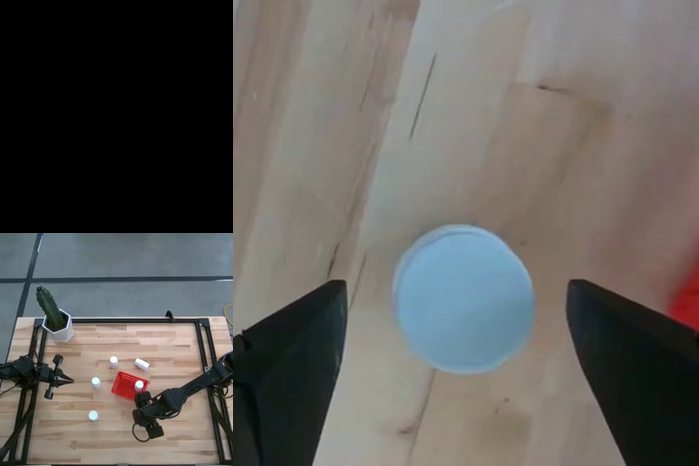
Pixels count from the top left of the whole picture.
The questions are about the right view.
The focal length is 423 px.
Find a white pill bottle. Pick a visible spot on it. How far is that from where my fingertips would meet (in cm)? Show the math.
Where the fingertips would meet: at (469, 301), depth ≈ 10.9 cm
White pill bottle: at (465, 298), depth ≈ 10.5 cm
Forward = object depth - fingertip depth = 10.5 - 10.9 = -0.4 cm
Right of the fingertips ≈ -0.2 cm
Down from the fingertips ≈ -0.1 cm
Distance = √(forward² + right² + down²) = √((-0.4)² + (-0.2)² + (-0.1)²) = 0.5 cm
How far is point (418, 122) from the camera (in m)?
0.17
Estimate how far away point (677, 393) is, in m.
0.07
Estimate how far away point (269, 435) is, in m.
0.06
